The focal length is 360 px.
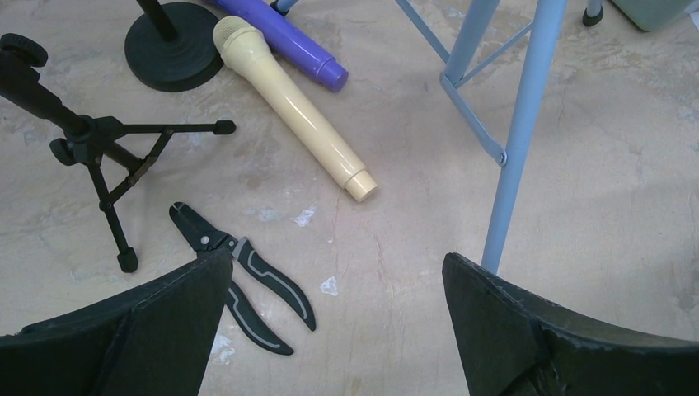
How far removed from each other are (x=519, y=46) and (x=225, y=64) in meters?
0.328

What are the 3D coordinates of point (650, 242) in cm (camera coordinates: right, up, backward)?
(28.8, -4.2, -34.1)

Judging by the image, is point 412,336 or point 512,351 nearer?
point 512,351

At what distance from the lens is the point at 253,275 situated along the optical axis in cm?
32.0

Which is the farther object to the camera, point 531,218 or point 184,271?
point 531,218

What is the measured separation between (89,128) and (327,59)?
0.218m

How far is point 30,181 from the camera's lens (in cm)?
35.3

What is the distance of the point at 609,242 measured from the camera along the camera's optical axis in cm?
34.1

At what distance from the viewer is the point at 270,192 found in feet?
1.155

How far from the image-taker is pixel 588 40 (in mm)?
409

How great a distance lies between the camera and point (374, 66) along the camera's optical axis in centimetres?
39.6

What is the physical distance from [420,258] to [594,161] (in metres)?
0.212

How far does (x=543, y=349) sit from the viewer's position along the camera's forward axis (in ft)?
0.235

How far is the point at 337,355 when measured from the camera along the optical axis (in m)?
0.310

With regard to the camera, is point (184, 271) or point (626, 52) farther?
point (626, 52)

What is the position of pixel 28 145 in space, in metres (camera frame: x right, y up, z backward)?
(-0.337, 0.056, -0.364)

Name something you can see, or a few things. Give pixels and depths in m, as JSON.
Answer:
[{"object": "tripod holder", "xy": [90, 140], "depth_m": 0.266}, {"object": "round-base holder", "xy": [172, 56], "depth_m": 0.376}, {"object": "tan microphone", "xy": [289, 100], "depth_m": 0.343}, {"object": "purple microphone", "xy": [281, 40], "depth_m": 0.372}]

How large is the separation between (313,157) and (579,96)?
0.980 feet
